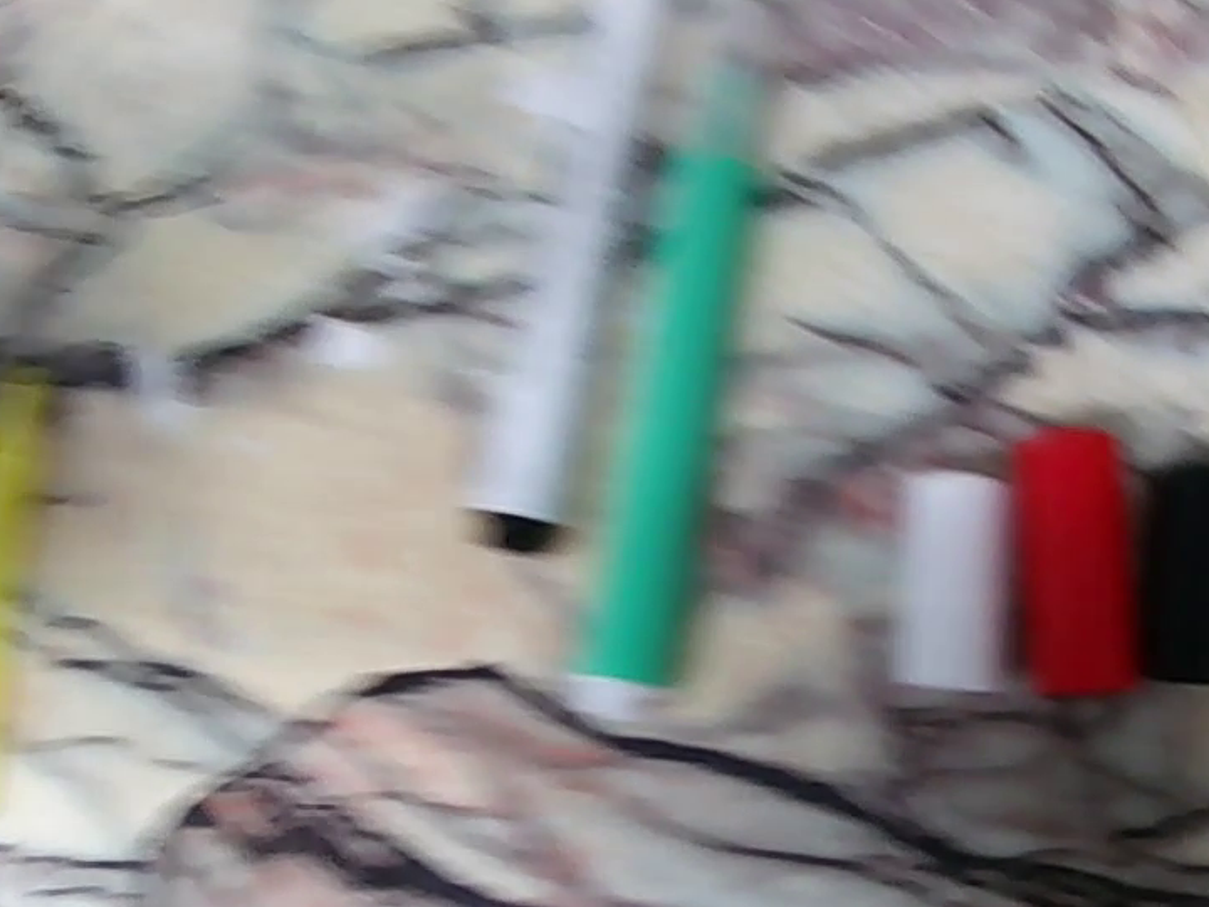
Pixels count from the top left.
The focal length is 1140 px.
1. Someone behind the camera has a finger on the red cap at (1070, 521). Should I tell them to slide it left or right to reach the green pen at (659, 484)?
left
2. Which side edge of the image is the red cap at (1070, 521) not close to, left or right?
left
